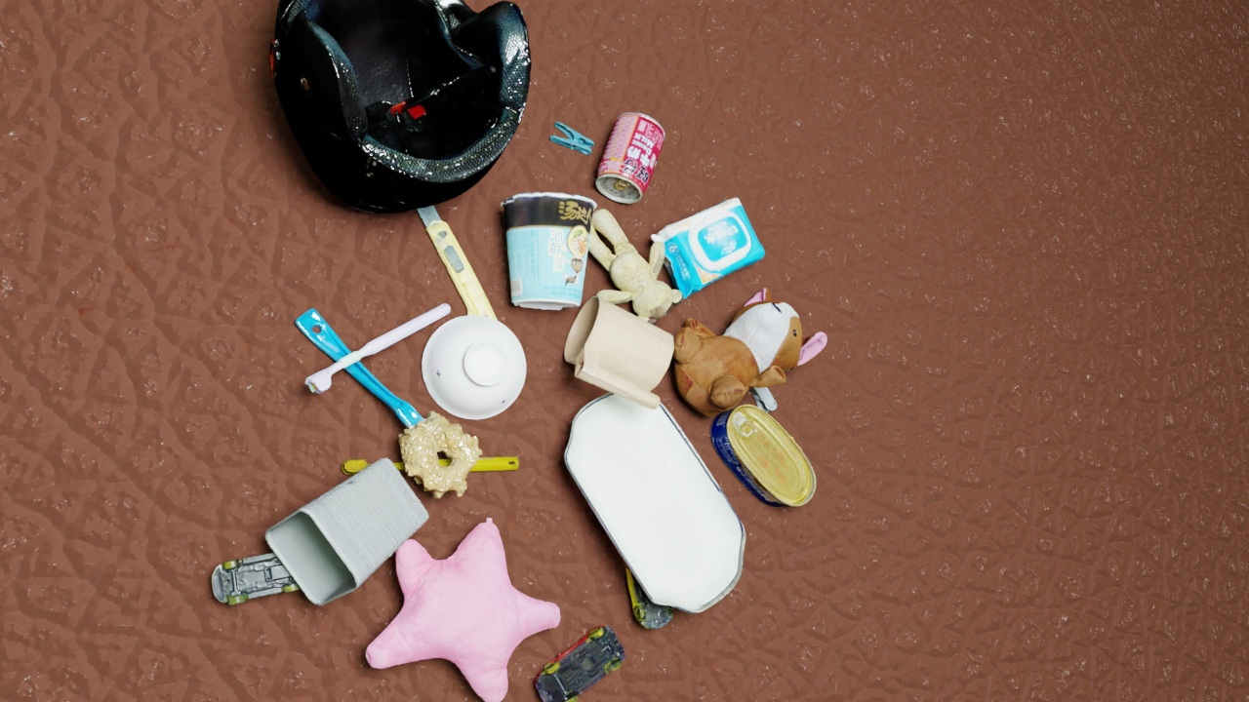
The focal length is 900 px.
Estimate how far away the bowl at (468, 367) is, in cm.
97.8
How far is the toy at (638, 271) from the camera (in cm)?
108.6
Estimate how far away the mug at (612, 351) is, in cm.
103.0
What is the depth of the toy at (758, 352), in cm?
109.9
